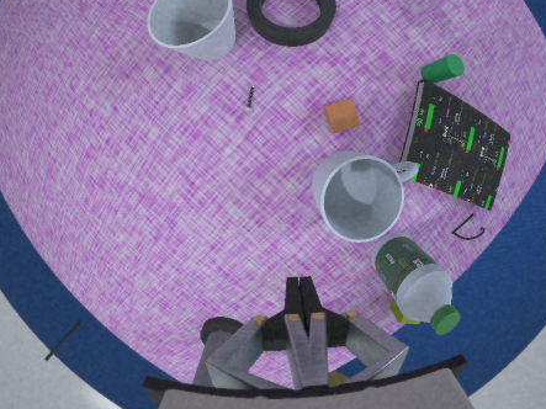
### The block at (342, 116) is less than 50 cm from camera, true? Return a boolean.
True

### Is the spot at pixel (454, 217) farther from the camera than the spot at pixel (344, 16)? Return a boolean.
True

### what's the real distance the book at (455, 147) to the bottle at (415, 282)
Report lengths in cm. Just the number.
19.5

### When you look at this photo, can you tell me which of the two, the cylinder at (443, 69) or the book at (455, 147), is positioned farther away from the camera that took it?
book

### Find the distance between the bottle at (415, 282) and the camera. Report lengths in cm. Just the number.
20.9

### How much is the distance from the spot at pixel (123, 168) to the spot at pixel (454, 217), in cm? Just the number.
51.0

